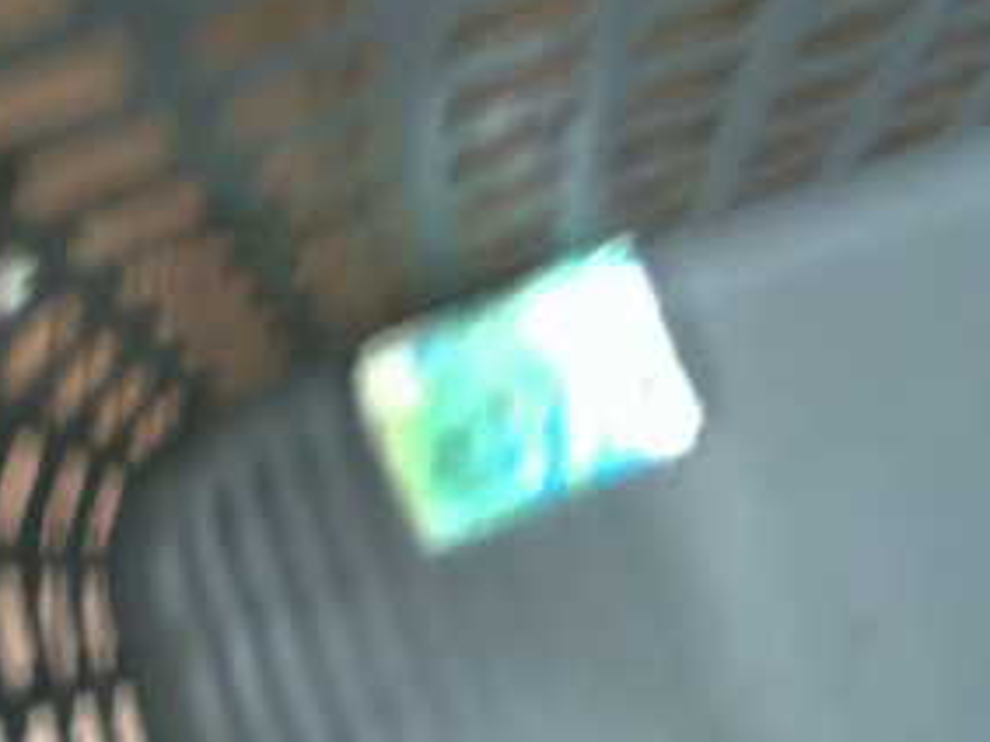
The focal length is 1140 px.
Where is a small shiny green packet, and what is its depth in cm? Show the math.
Position in the image: (526, 386)
Edge pixels: (379, 456), (670, 336)
Apparent size = sqrt((670 - 379)**2 + (456 - 336)**2) = 315 px
True size ~ 7.8 cm
Depth = focal length * true size / apparent size = 1140 * 7.8 / 315 = 28.2 cm
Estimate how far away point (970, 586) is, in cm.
29.6
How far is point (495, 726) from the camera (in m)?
0.296
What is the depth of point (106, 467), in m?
0.279
